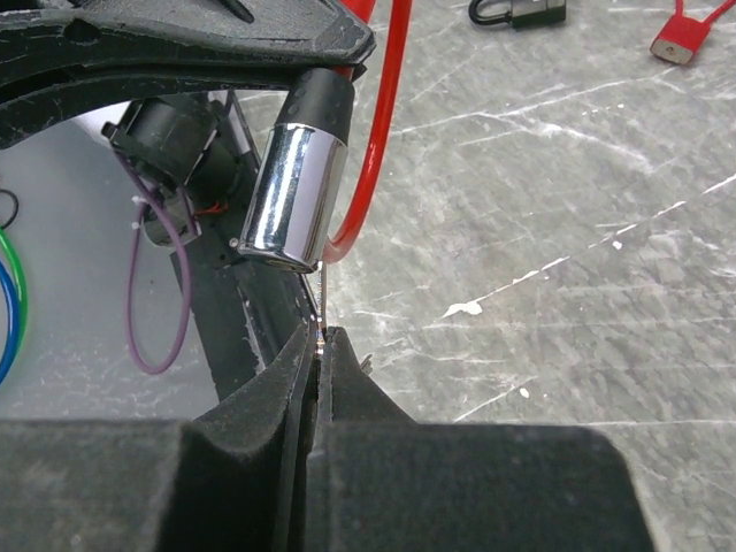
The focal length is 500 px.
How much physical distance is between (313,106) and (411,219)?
333 millimetres

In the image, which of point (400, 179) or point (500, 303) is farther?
point (400, 179)

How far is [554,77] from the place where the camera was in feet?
1.542

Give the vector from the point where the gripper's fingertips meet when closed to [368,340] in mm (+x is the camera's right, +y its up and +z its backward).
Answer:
(14, -41, -304)

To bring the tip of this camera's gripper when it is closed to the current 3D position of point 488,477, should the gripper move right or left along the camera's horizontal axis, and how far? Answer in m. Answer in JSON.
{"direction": "right", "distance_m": 0.021}

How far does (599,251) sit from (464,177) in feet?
0.437

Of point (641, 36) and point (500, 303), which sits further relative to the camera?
point (641, 36)

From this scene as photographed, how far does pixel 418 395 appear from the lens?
0.429 meters

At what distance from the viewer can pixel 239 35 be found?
0.142 m

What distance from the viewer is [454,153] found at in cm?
47.8

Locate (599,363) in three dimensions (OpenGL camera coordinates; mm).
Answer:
(180, -69, -398)

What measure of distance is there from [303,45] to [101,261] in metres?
0.505

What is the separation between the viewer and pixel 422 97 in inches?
19.79

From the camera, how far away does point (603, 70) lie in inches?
18.09

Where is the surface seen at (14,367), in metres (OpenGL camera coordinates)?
(-0.413, -0.107, -0.555)

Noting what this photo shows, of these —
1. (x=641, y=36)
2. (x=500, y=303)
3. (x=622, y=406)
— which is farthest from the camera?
(x=641, y=36)

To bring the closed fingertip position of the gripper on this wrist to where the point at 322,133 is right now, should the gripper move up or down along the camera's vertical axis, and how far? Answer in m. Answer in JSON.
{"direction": "up", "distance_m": 0.059}

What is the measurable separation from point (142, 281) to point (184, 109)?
0.694 ft

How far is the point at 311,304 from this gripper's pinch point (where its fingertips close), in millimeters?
330

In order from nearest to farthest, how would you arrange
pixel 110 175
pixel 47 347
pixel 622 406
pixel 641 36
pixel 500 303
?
pixel 622 406 → pixel 500 303 → pixel 641 36 → pixel 47 347 → pixel 110 175

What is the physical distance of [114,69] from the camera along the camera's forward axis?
0.147m

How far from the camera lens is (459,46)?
50.6 cm

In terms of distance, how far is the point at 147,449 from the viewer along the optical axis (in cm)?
3.2

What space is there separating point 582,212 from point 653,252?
6.3 centimetres

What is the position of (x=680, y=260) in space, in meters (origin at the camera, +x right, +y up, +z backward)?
(0.244, 0.012, -0.402)

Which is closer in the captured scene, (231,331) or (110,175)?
(231,331)

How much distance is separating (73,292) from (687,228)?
2.023 ft
